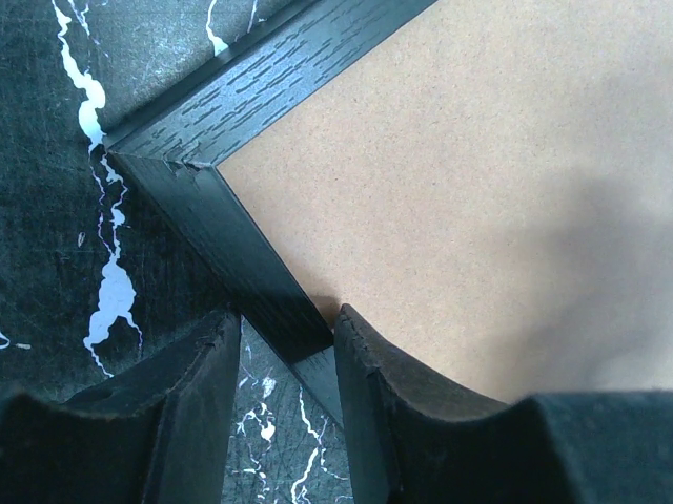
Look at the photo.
<question>What distance is pixel [242, 91] from the camera at? I need it in mm.</question>
<answer>118</answer>
<question>Next, the distance between pixel [453, 210] and pixel [519, 267]. I need it in mm.</question>
<answer>47</answer>
<question>Say the depth of pixel [453, 210]. I need it in mm.</question>
<answer>162</answer>
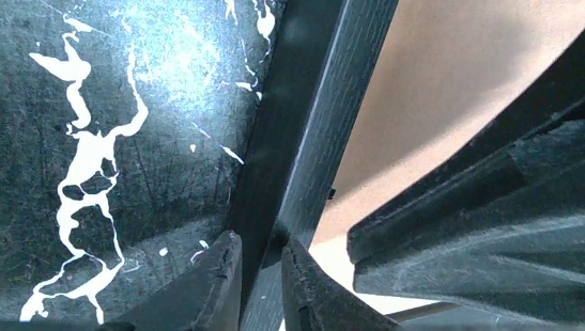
<question>What distance is pixel [150, 176] from the camera at? I need it in mm.</question>
<answer>139</answer>
<question>Next, the distance between pixel [435, 80] and pixel [310, 73]. I need it in mm.</question>
<answer>54</answer>
<question>Say the depth of pixel [206, 172]. I need it in mm.</question>
<answer>150</answer>
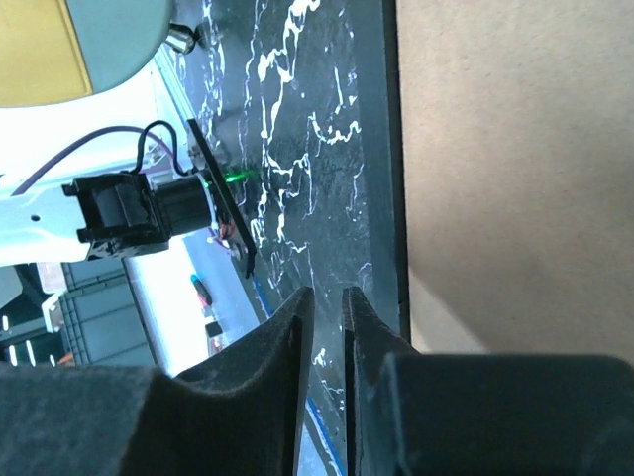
<question>What distance is pixel [45, 304] from the camera at? I need it in mm.</question>
<answer>2315</answer>
<question>Next, the distance between pixel [313, 123] and pixel [137, 334]. I need it in mm.</question>
<answer>2288</answer>
<question>Say the depth of pixel [313, 123]. I need it in mm.</question>
<answer>238</answer>
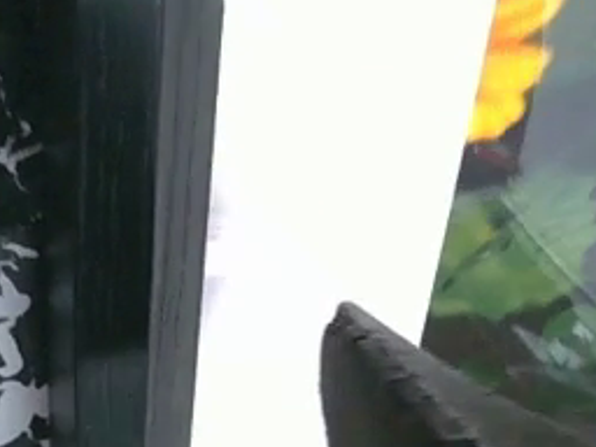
<question>What distance is pixel [64, 189] from the camera at? I need it in mm.</question>
<answer>157</answer>
<question>Next, the distance between pixel [17, 331] and pixel [324, 348]. I need it in mm.</question>
<answer>55</answer>
<question>Say the depth of pixel [17, 331]. I need it in mm.</question>
<answer>170</answer>
